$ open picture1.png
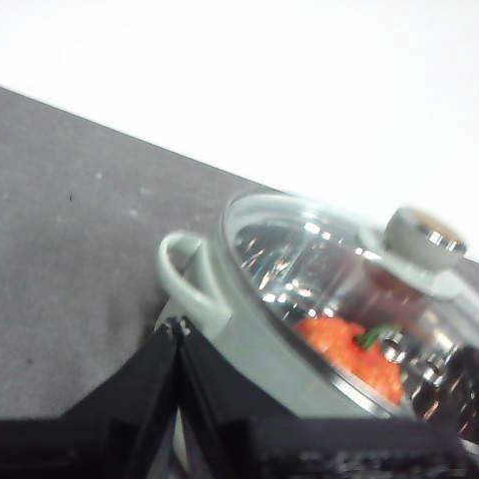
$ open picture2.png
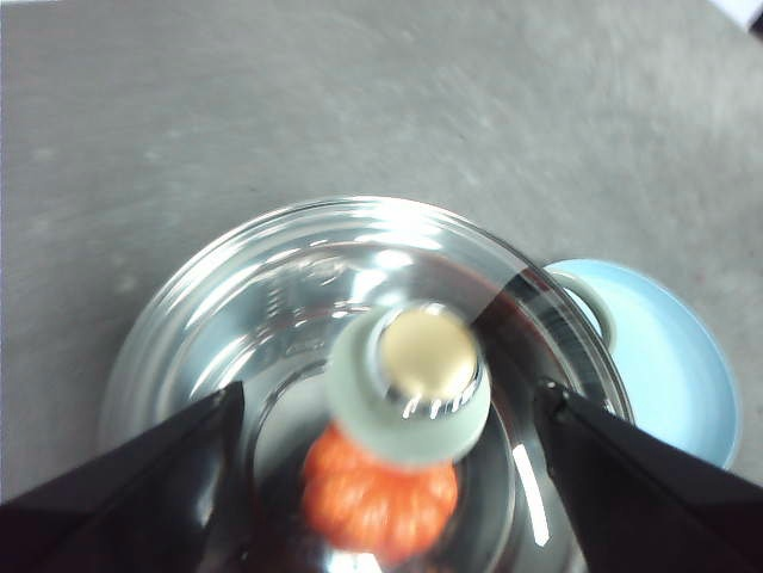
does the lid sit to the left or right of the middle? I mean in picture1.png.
right

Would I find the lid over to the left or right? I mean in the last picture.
left

